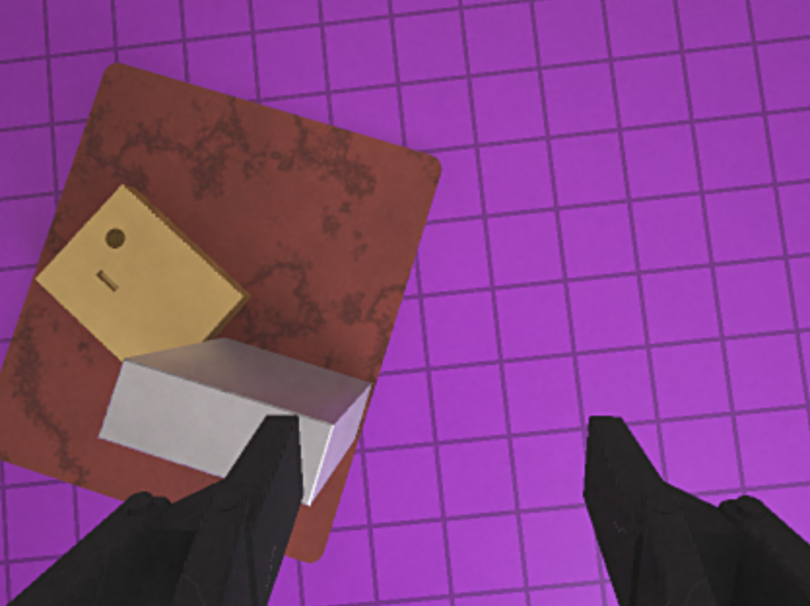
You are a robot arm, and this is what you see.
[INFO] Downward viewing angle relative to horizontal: 85 degrees
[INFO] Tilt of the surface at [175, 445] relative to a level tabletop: 0 degrees
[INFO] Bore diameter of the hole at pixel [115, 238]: 1.2 centimetres
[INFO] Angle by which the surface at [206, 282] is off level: 1 degree
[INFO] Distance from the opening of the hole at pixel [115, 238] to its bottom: 1.3 centimetres
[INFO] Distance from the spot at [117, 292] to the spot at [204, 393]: 14.5 centimetres
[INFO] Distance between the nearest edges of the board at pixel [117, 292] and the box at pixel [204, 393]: 0.5 centimetres
